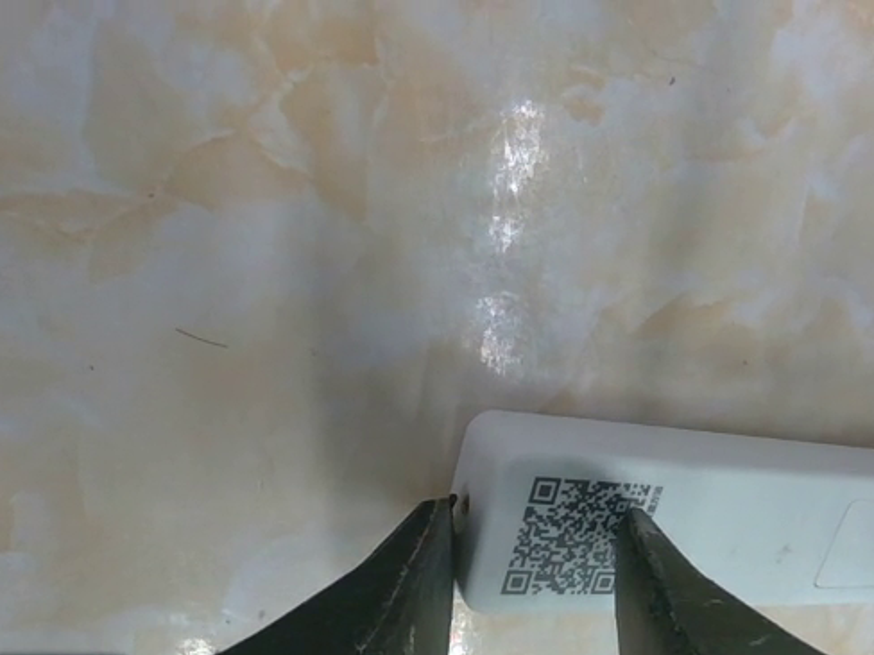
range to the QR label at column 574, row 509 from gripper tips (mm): 10
